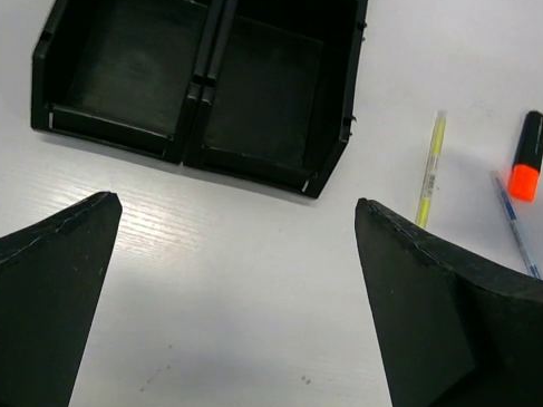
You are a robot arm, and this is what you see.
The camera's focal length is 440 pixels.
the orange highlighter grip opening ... 1.1 inches
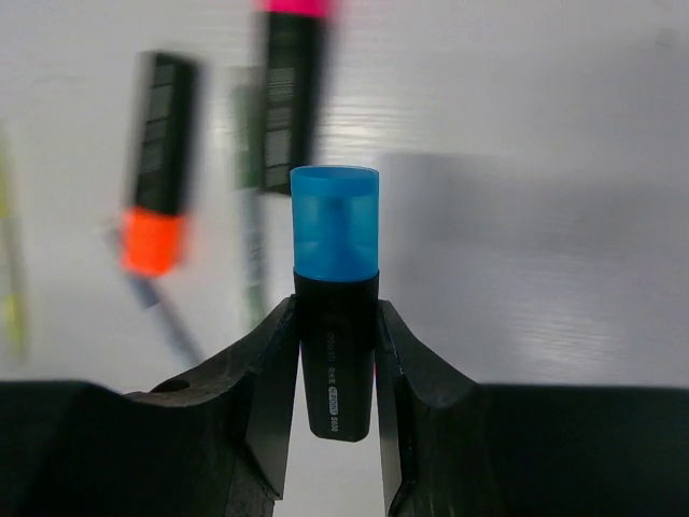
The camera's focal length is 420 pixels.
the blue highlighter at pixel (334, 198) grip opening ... 1.0 inches
